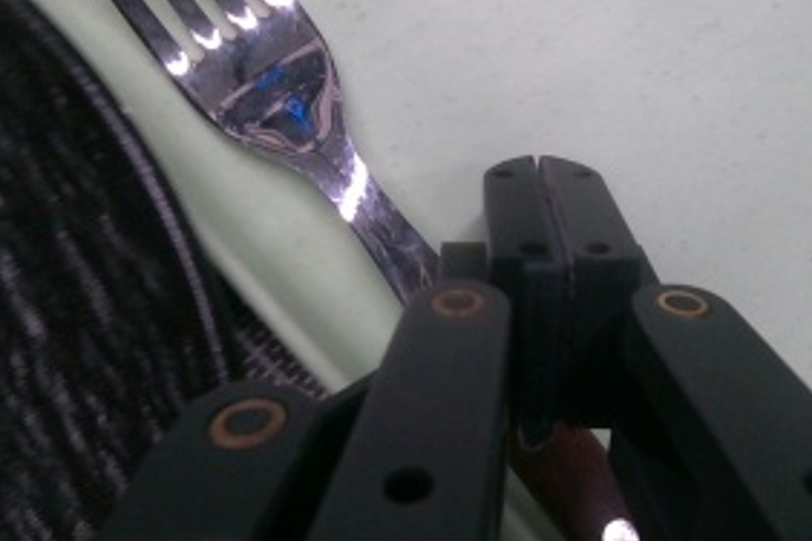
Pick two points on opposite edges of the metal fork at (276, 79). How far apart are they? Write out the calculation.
Real size: about 2.2 cm
Opposite edges: (219, 125), (323, 43)
Apparent size = sqrt((323 - 219)^2 + (125 - 43)^2) = 132 px
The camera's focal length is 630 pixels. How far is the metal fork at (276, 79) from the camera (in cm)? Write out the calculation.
Depth = focal length * real size / apparent size = 630 * 2.2 / 132 = 10.5 cm
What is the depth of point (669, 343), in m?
0.072
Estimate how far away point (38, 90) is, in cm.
8.4
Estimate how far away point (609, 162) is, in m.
0.113
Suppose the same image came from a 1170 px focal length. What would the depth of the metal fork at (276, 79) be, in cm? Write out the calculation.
Depth = focal length * real size / apparent size = 1170 * 2.2 / 132 = 19.5 cm
